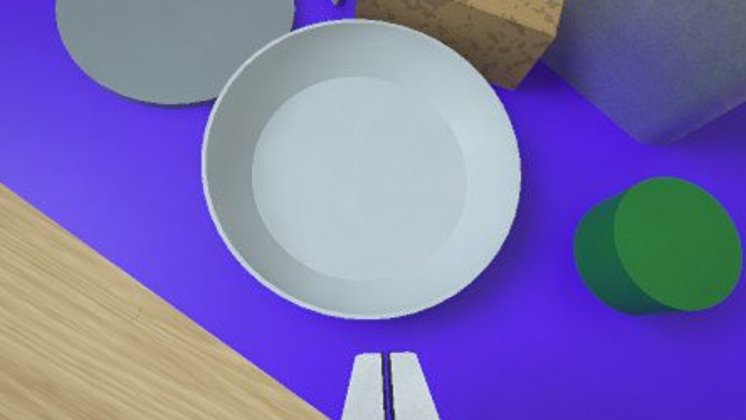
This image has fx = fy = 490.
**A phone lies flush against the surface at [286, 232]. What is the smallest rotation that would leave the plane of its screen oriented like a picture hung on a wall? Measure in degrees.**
90°

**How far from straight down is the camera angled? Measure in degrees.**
17°

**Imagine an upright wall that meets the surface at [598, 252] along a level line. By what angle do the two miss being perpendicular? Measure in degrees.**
90°

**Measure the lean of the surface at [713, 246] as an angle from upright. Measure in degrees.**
90°

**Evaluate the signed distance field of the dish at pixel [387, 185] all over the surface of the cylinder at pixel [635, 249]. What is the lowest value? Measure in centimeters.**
3.1 cm

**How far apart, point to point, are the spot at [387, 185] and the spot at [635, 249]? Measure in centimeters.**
8.5 cm

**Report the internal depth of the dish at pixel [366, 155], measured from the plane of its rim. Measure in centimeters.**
1.6 cm

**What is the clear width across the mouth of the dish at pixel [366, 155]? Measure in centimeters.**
10.3 cm

